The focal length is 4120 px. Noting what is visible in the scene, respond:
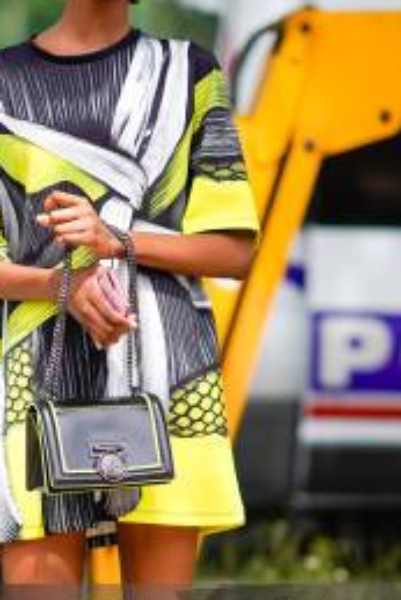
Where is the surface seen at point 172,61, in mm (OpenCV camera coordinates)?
(-46, -394, 6812)

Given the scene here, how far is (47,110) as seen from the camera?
264 inches

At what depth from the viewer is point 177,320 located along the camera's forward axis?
680 cm

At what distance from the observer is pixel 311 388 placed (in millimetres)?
14213

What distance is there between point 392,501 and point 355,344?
0.61 meters

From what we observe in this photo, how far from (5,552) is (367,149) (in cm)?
778

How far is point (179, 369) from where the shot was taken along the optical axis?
22.2 ft

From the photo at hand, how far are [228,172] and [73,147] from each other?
0.96ft

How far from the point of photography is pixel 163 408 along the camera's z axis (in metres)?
6.66

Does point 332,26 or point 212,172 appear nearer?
point 212,172

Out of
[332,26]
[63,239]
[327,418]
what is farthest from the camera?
[327,418]

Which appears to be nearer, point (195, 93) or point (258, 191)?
point (195, 93)

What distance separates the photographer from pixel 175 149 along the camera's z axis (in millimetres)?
6771

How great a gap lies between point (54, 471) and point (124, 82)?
691mm

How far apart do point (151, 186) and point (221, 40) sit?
7.74 m

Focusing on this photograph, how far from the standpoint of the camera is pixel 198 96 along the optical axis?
685 cm

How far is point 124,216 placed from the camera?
21.9ft

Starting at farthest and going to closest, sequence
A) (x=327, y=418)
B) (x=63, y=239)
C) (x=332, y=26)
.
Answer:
(x=327, y=418)
(x=332, y=26)
(x=63, y=239)

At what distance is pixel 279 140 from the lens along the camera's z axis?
431 inches

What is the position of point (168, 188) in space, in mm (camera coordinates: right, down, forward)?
(-54, -183, 6789)

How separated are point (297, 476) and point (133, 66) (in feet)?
25.0

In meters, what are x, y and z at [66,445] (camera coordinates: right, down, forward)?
(-0.21, 0.23, 6.48)

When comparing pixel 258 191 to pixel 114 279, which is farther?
pixel 258 191
